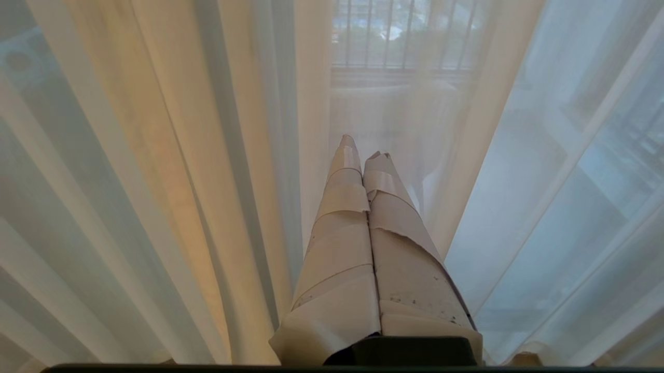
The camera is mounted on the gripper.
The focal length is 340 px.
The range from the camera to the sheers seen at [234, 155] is 0.458 m.
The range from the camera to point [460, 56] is 0.458 m.
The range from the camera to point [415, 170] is 0.590 m.
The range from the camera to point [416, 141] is 0.551 m.
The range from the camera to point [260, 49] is 0.384 m.
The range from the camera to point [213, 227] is 0.513 m.
